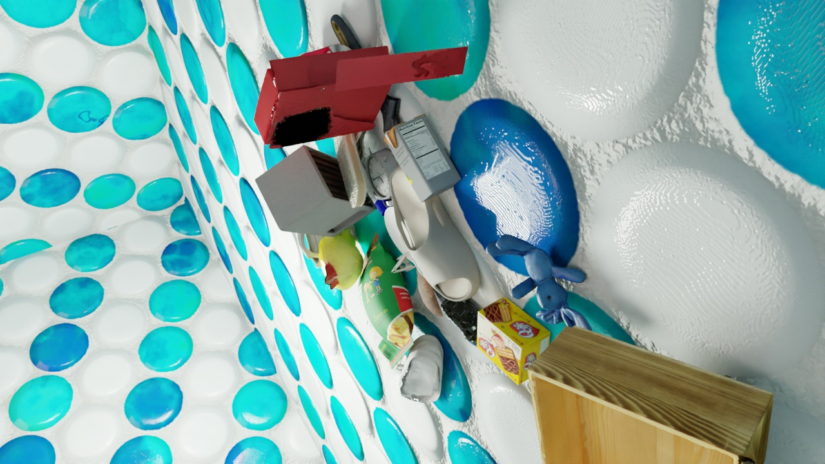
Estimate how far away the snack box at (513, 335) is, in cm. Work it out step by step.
Edges: (479, 310), (534, 362)
Physical size ≈ 11.8 cm
Size in the image = √((534 - 479)² + (362 - 310)²) = 76 px
Focal length ≈ 590 px
Distance = focal length × physical size / size in the image = 590 × 11.8 / 76 = 91.6 cm
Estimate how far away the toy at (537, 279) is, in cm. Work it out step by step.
Edges: (488, 244), (591, 329)
Physical size ≈ 18.3 cm
Size in the image = √((591 - 488)² + (329 - 244)²) = 134 px
Distance = focal length × physical size / size in the image = 590 × 18.3 / 134 = 80.6 cm
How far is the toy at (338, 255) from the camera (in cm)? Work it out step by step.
Edges: (328, 236), (346, 290)
Physical size ≈ 12.8 cm
Size in the image = √((346 - 328)² + (290 - 236)²) = 57 px
Distance = focal length × physical size / size in the image = 590 × 12.8 / 57 = 132.5 cm
